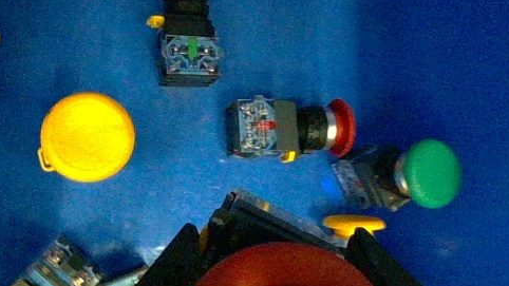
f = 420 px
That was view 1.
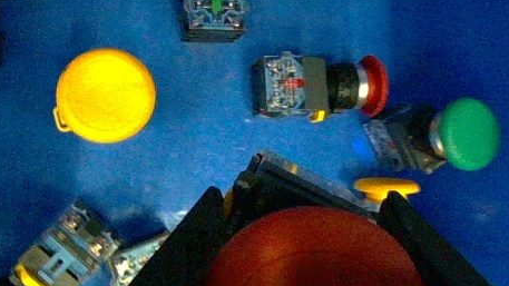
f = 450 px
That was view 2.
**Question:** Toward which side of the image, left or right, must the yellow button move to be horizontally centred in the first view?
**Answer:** right

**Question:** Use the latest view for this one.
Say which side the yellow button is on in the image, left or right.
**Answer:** left

